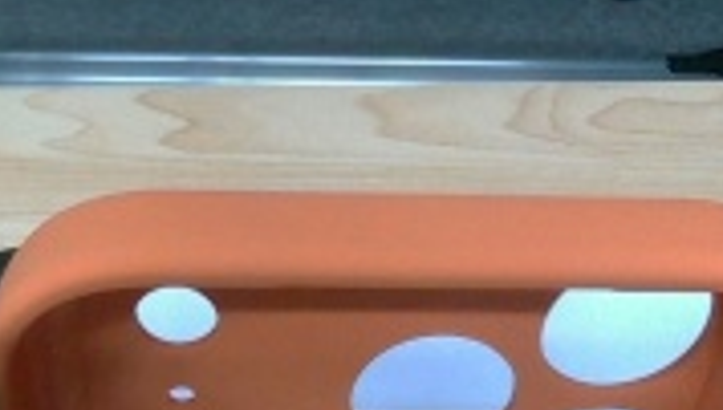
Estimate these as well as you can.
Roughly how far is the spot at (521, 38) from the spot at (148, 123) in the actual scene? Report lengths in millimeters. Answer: 1057 mm
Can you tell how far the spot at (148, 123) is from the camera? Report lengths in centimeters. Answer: 30.8 cm
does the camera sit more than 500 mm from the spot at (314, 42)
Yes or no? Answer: Yes
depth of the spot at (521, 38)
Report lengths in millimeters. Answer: 1300 mm
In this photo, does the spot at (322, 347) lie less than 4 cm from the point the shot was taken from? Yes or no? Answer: No
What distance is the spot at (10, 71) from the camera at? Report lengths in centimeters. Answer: 119.7 cm
